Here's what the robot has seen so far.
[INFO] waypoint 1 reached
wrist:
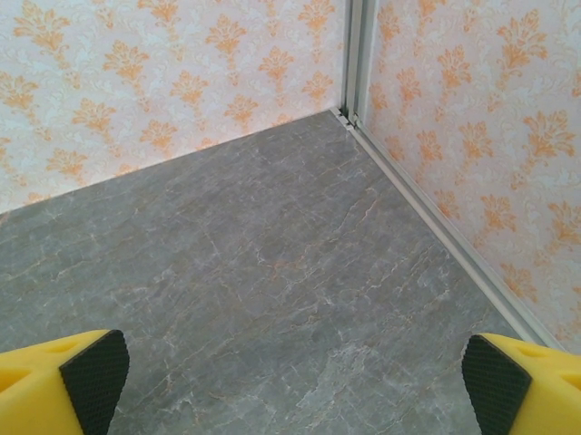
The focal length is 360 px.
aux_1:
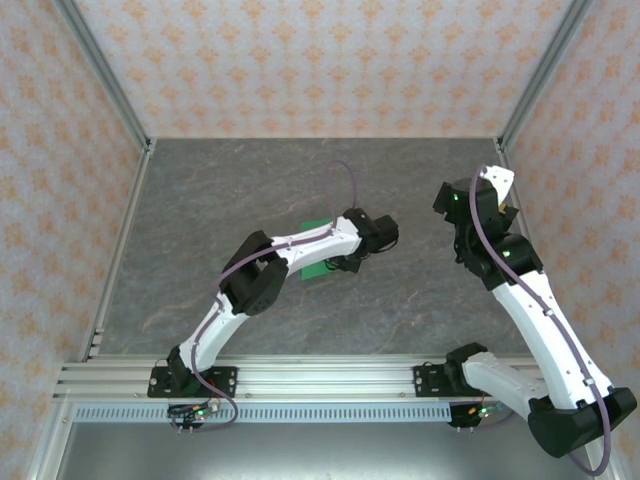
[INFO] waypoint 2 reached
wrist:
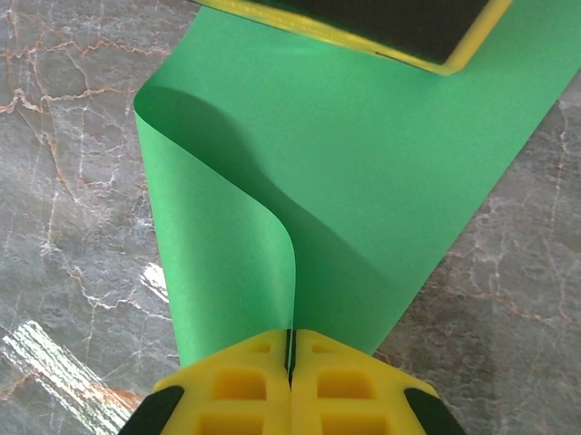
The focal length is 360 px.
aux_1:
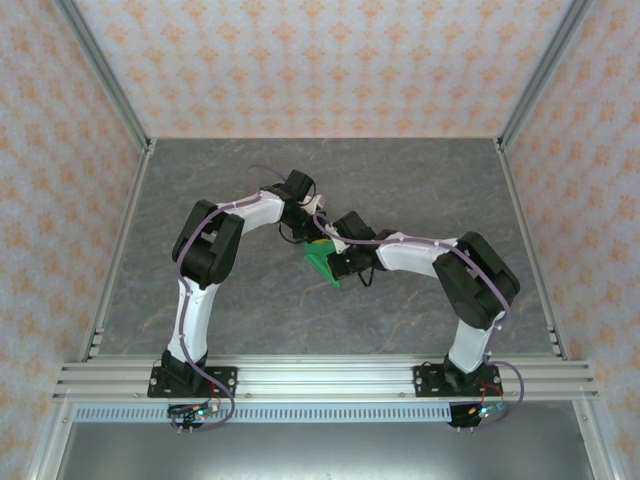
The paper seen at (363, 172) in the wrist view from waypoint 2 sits 9 centimetres from the camera.
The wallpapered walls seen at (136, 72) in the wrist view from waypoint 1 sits 49 centimetres from the camera.
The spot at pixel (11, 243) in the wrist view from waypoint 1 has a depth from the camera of 50 centimetres.
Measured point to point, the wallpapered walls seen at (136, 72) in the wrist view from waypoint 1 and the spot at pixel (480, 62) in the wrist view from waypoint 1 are 44 centimetres apart.
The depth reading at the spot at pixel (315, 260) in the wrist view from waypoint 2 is 9 centimetres.
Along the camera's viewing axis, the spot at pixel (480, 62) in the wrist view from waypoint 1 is 39 centimetres out.
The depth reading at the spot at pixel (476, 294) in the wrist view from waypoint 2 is 9 centimetres.
